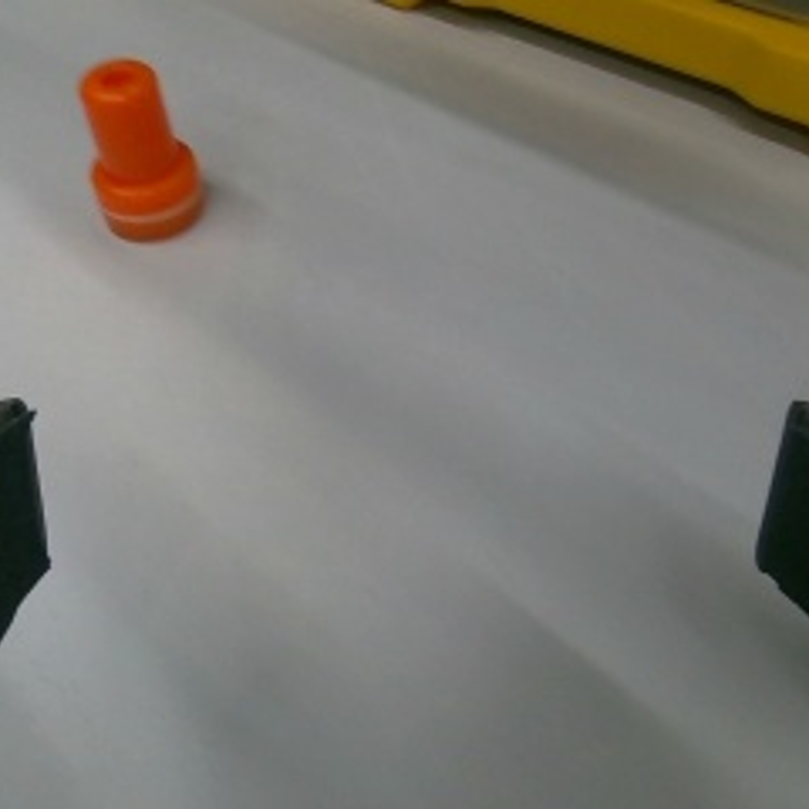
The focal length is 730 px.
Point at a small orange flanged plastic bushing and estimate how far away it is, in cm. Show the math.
Location: (143, 170)
Opposite edges: (97, 162), (174, 137)
Size in the image = √((174 − 97)² + (162 − 137)²) = 81 px
Physical size ≈ 1.9 cm
Distance from the camera = focal length × physical size / size in the image = 730 × 1.9 / 81 = 17.1 cm
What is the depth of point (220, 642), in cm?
12.1
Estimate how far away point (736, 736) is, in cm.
10.9
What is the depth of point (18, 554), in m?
0.083
